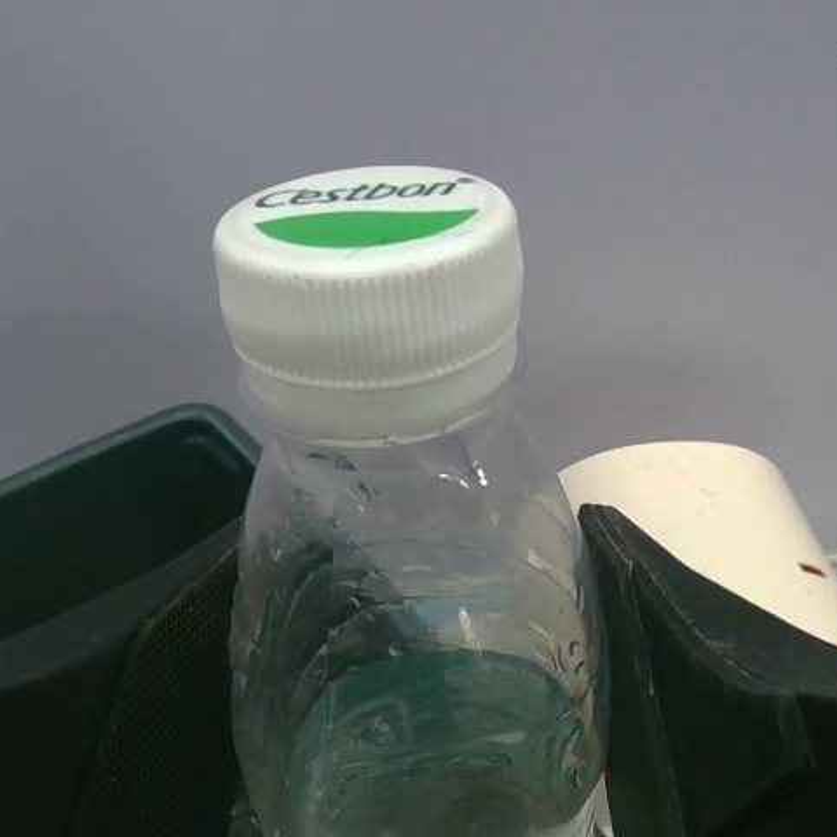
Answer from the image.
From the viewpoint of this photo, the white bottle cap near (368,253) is 0.081 metres away.
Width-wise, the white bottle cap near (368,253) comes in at 0.036 metres.
